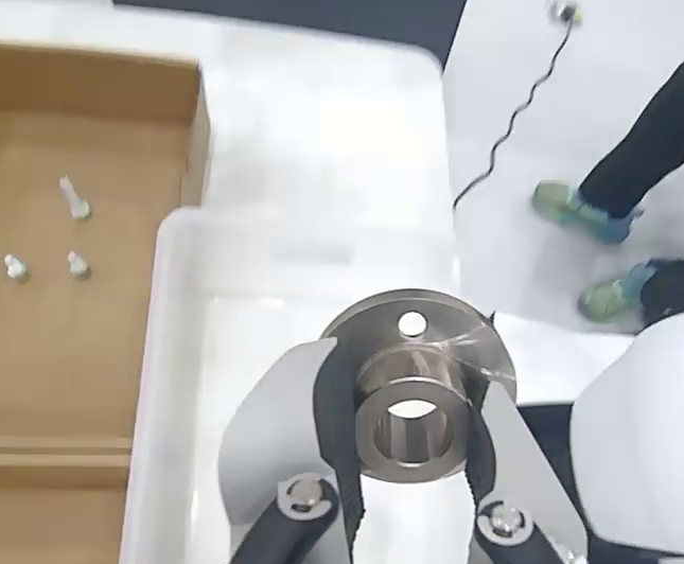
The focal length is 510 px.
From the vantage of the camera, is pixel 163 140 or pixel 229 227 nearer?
pixel 229 227

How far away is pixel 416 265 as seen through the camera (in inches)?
15.19

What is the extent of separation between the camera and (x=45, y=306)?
0.414 meters

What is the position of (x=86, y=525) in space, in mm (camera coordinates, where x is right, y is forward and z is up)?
(-178, 339, -165)

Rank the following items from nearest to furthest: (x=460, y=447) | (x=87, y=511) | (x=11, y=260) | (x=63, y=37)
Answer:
(x=460, y=447), (x=87, y=511), (x=11, y=260), (x=63, y=37)

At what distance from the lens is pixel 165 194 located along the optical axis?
0.476m

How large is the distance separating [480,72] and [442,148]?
1290 mm

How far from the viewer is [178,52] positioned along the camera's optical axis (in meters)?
0.559

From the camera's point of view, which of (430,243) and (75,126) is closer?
(430,243)

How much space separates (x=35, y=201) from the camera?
1.504 feet

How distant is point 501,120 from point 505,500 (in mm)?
1662

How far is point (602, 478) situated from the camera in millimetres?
369

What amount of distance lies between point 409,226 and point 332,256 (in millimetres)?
126

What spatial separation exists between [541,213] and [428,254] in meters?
1.189

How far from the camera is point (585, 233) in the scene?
56.24 inches

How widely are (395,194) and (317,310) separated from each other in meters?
0.147

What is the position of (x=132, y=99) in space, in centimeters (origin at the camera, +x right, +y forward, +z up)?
(-17.8, 49.1, 15.3)

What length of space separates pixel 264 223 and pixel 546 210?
4.021 feet

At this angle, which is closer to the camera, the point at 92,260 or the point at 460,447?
the point at 460,447

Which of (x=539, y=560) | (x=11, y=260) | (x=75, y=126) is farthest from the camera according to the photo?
(x=75, y=126)

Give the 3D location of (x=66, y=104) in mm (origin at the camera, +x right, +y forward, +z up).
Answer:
(-237, 496, 150)

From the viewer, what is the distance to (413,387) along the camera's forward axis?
0.122 metres

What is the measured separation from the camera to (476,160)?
151.3cm
